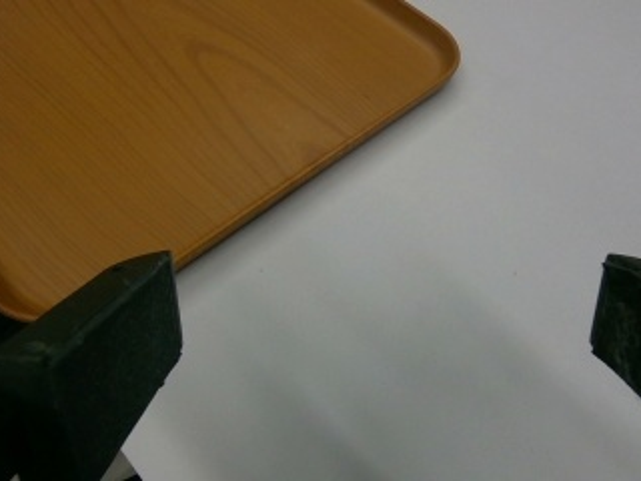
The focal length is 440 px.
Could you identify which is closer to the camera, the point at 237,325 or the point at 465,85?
the point at 237,325

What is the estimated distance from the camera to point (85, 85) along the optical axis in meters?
0.233

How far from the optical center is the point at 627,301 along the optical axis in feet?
0.269

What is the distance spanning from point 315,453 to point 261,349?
43mm

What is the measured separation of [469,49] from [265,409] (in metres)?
0.246

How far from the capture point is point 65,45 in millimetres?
246

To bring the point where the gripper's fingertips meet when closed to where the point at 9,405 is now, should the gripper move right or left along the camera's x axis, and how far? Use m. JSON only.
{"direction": "left", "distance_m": 0.057}

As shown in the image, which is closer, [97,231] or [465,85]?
[97,231]

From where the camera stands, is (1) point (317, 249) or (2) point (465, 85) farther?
(2) point (465, 85)

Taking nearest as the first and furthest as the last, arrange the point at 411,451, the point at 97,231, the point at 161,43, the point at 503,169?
the point at 411,451, the point at 97,231, the point at 503,169, the point at 161,43

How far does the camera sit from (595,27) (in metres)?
0.297

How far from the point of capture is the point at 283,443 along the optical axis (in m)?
0.155

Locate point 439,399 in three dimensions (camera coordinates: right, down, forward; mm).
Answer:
(46, 62, 166)

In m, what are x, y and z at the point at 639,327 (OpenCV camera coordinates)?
(0.062, 0.017, 0.080)

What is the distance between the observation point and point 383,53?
0.854ft

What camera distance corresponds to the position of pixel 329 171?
0.713ft

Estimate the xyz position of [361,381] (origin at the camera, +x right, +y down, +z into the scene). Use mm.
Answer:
(16, 55, 168)

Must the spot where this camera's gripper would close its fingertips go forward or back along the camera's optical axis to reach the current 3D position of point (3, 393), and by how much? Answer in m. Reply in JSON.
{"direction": "back", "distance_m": 0.053}

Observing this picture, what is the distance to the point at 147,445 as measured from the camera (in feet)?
0.501

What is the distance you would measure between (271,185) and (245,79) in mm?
73

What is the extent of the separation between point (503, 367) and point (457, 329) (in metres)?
0.023

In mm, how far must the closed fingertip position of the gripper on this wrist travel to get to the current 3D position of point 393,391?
77

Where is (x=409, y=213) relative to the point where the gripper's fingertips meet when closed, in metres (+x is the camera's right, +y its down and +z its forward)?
(0.027, -0.019, 0.096)

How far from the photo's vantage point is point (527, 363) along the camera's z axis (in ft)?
0.573

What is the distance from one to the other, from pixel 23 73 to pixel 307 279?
0.187 metres

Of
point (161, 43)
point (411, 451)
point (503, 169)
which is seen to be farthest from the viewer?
point (161, 43)
